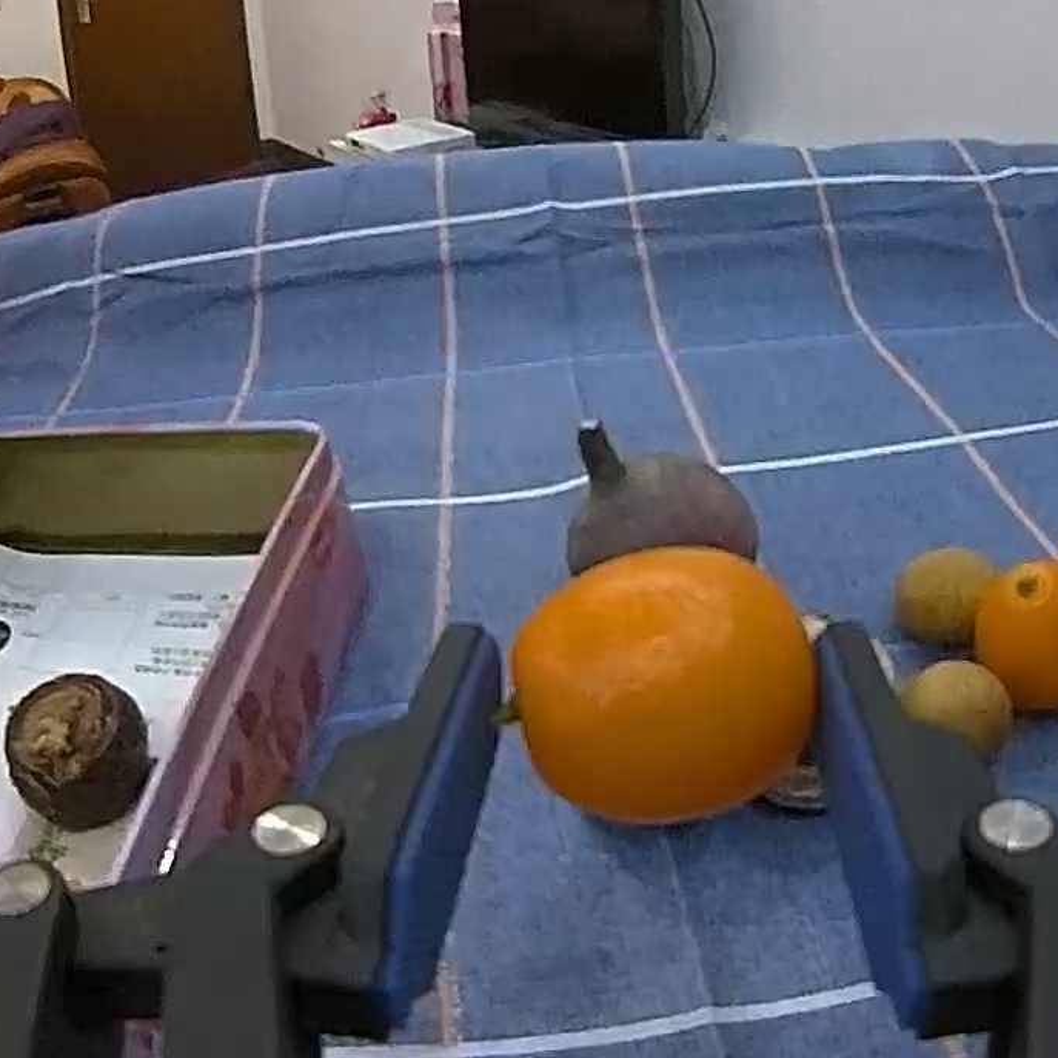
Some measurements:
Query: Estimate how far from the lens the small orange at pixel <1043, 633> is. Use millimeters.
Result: 194 millimeters
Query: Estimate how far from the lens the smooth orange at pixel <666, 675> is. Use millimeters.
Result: 104 millimeters
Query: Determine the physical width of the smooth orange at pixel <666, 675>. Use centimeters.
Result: 4 centimeters
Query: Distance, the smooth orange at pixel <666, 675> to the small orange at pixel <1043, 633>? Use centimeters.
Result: 13 centimeters
